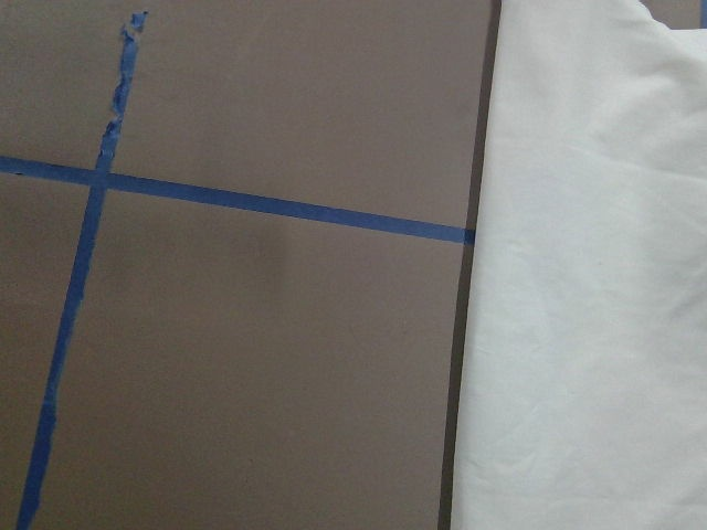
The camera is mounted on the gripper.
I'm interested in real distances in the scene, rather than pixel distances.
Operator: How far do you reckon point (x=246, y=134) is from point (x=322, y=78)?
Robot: ~2.5 inches
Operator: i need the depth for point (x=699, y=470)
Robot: ~12.7 inches
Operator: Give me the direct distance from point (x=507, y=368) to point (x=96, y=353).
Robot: ~9.8 inches
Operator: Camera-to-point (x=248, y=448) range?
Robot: ~12.0 inches
